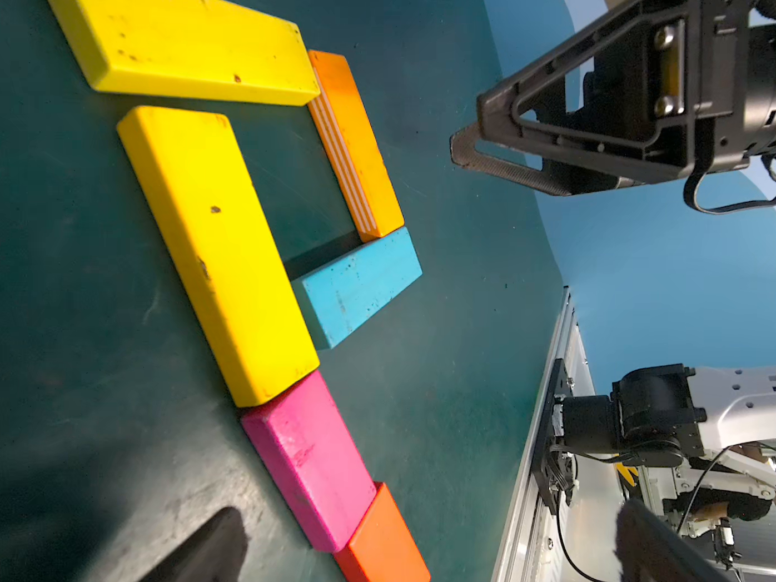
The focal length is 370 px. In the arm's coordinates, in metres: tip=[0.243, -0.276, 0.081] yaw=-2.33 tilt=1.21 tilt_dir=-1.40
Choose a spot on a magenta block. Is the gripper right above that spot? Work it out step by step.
Magenta block: at (298, 432)
Where the gripper would land: (260, 488)
Gap right in the image ≈ 0.003 m
Gap up in the image ≈ 0.017 m
Image right, in the arm's axes = (cos(yaw), sin(yaw)) = (cos(-2.33), sin(-2.33)) = (-0.688, -0.725)
Image up, in the arm's axes = (-sin(yaw), cos(yaw)) = (0.725, -0.688)
Move = gap right · image right + gap up · image up = 0.003 · (-0.688, -0.725) + 0.017 · (0.725, -0.688) = (0.010, -0.014) m
Goal = tip + move = (0.243, -0.276) + (0.010, -0.014) = (0.253, -0.290) m
Distance to move = √(0.010² + (-0.014)²) = 0.017 m
Lined up (within 0.02 m)? 0.017 < 0.02, so yes
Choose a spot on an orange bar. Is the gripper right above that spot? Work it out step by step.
Orange bar: at (338, 112)
Where the gripper would land: (260, 488)
Gap right in the image ≈ 0.001 m
Gap up in the image ≈ 0.150 m
Image right, in the arm's axes = (cos(yaw), sin(yaw)) = (cos(-2.33), sin(-2.33)) = (-0.688, -0.725)
Image up, in the arm's axes = (-sin(yaw), cos(yaw)) = (0.725, -0.688)
Move = gap right · image right + gap up · image up = 0.001 · (-0.688, -0.725) + 0.150 · (0.725, -0.688) = (0.108, -0.104) m
Goal = tip + move = (0.243, -0.276) + (0.108, -0.104) = (0.351, -0.380) m
Distance to move = √(0.108² + (-0.104)²) = 0.150 m
Lined up (within 0.02 m)? 0.150 ≥ 0.02, so no
